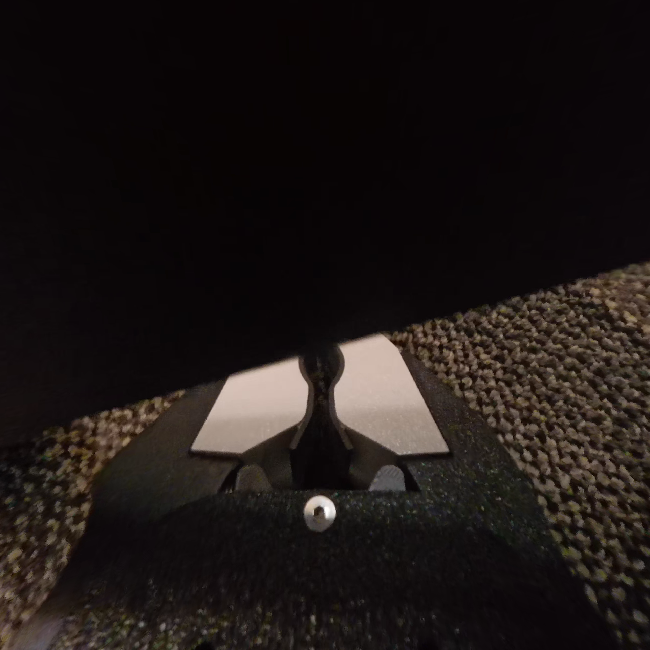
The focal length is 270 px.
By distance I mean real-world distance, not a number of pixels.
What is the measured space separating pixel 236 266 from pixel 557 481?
163mm

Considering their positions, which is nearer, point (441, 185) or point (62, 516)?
point (441, 185)

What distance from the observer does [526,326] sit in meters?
0.147

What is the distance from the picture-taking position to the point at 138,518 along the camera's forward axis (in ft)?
0.172

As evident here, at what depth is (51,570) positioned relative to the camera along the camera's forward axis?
106 millimetres

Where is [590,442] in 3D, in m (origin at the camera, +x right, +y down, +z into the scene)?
(0.125, 0.055, 0.128)

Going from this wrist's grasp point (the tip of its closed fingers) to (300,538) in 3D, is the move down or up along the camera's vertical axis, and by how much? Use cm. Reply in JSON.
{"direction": "down", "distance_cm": 4.5}

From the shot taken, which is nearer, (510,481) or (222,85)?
(222,85)

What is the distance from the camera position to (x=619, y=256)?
0.046m

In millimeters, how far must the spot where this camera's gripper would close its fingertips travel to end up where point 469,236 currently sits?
103

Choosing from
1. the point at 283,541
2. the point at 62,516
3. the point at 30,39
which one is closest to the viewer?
the point at 30,39

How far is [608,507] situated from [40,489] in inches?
9.56

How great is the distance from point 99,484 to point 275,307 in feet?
0.428

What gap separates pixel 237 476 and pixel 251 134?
6.3 cm

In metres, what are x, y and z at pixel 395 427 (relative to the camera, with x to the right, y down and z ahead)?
(0.018, 0.027, 0.071)

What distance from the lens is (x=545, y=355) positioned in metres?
0.142

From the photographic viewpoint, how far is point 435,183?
40 millimetres

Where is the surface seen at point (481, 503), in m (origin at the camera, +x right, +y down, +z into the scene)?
(0.032, 0.036, 0.056)

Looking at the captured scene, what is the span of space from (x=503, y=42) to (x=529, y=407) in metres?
0.149

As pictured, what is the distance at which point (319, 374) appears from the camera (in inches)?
5.44

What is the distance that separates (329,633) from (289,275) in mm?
52

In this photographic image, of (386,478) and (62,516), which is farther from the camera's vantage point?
(62,516)

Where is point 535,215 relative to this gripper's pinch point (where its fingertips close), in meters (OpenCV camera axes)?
(0.036, -0.010, -0.100)

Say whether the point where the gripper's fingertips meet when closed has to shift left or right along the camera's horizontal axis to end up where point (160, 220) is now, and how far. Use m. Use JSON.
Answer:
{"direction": "left", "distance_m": 0.020}

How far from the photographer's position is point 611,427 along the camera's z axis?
0.425 feet

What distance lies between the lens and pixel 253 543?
4.6cm

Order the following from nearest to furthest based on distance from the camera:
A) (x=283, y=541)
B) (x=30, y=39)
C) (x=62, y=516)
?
(x=30, y=39)
(x=283, y=541)
(x=62, y=516)
